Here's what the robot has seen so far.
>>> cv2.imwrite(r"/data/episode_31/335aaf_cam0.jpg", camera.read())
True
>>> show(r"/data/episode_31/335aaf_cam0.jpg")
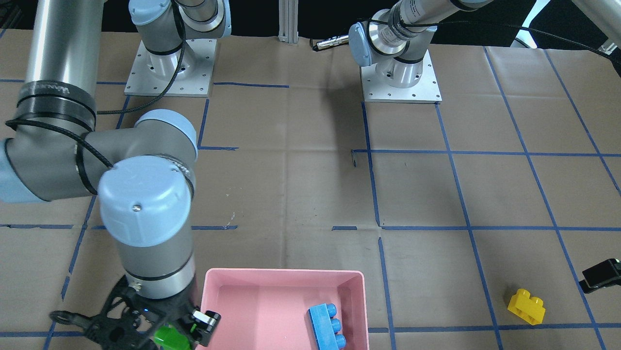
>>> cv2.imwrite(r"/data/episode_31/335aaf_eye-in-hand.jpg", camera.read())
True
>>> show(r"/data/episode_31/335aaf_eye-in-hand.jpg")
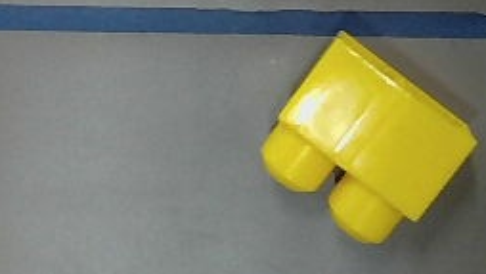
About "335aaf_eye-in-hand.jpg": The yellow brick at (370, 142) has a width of 6.3 cm.
